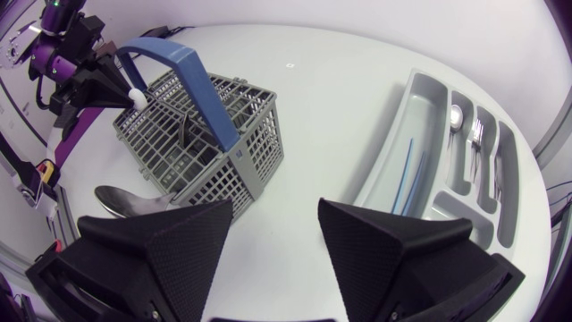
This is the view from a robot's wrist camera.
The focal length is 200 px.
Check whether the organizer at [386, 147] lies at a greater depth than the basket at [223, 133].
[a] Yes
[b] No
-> [a] Yes
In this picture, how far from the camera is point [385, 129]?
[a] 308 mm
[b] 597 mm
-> [a] 308 mm
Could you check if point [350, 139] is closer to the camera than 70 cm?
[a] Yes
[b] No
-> [a] Yes
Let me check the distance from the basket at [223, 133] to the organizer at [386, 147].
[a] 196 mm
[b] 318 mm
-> [a] 196 mm
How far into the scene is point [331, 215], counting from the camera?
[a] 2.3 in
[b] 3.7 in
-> [b] 3.7 in
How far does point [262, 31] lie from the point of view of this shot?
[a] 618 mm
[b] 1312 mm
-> [a] 618 mm
